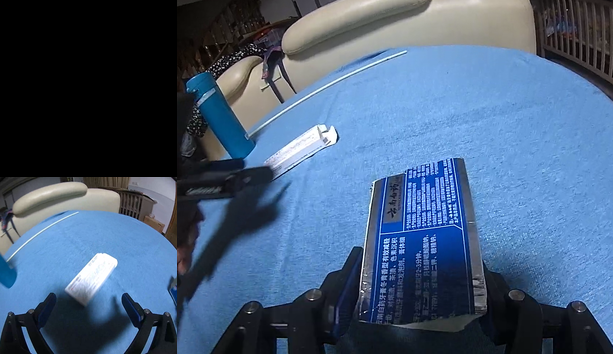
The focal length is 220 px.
Find the depth of the blue carton seen at (425, 245). [mm]
That's 99 millimeters.
does the spot at (325, 142) sit closer to the lens than the spot at (271, 313) does
Answer yes or no.
no
Seen from the camera, which is farther off, the spot at (267, 259) or the spot at (406, 107)?
The more distant is the spot at (406, 107).
